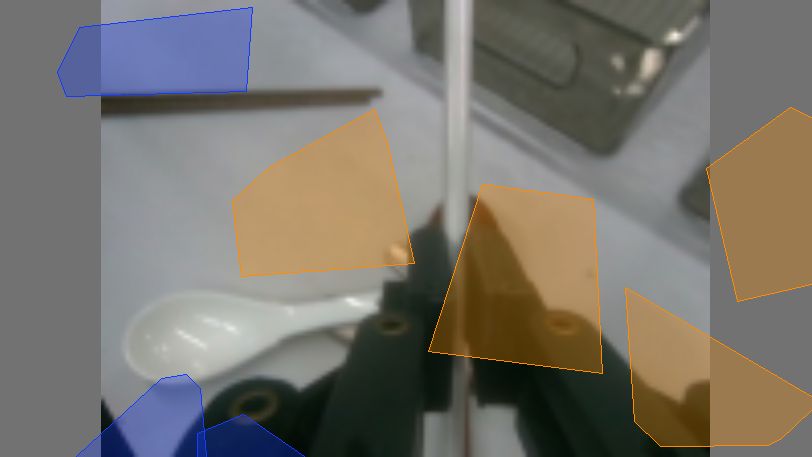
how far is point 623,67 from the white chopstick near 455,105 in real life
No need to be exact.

13 centimetres

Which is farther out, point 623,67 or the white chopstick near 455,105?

Point 623,67

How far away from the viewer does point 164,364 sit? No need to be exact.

19 centimetres

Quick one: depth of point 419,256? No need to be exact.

8 centimetres

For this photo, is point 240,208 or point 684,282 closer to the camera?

Point 684,282

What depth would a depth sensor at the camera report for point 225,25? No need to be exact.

31 centimetres

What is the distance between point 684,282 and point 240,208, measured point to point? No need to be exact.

23 centimetres

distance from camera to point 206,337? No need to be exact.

20 centimetres

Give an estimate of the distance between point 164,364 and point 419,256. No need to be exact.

17 centimetres

